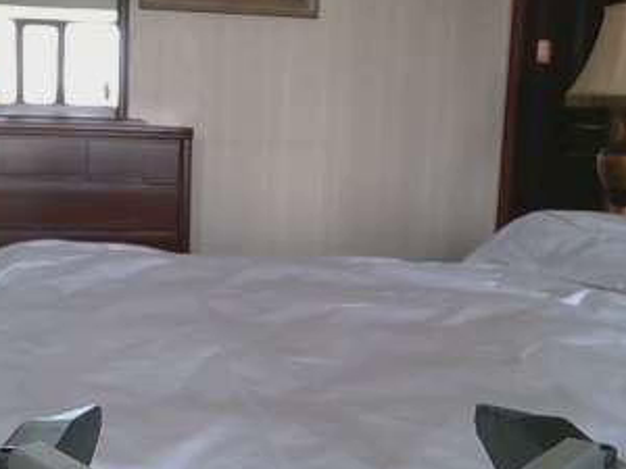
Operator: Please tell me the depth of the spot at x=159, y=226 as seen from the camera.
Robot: 318.1 cm
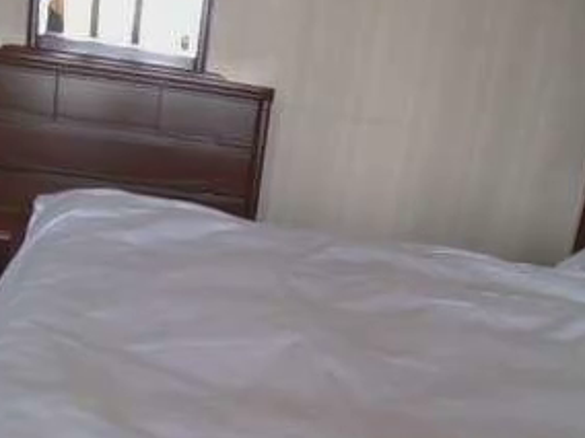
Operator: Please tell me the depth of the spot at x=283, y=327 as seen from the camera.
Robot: 81.8 cm
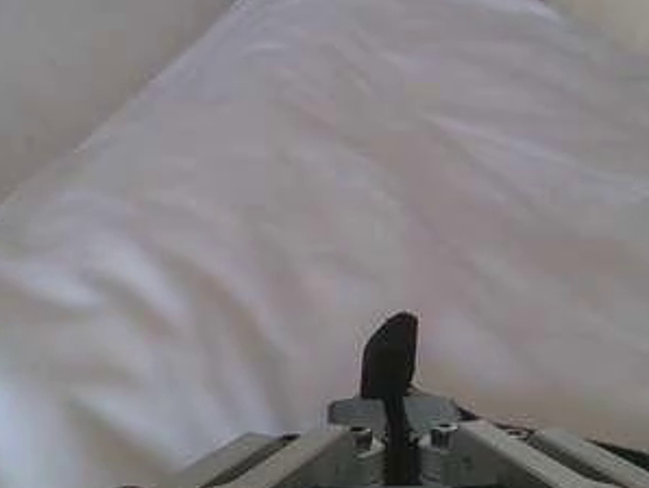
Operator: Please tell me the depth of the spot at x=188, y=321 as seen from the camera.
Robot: 25.0 cm
